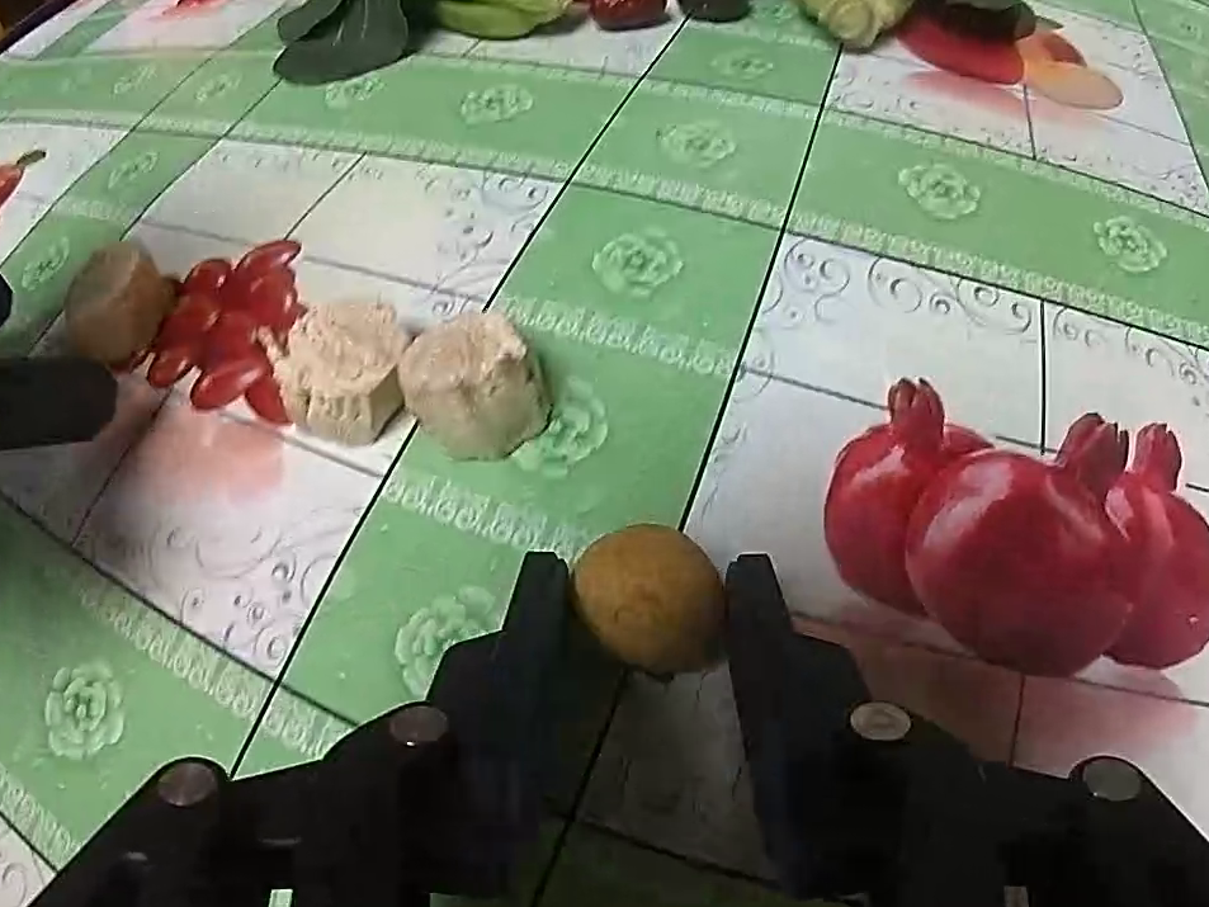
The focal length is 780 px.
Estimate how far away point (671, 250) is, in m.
0.19
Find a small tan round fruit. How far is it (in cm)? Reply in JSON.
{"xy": [647, 596], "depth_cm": 11.3}
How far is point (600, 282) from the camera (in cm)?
18.1
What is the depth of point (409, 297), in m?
0.18
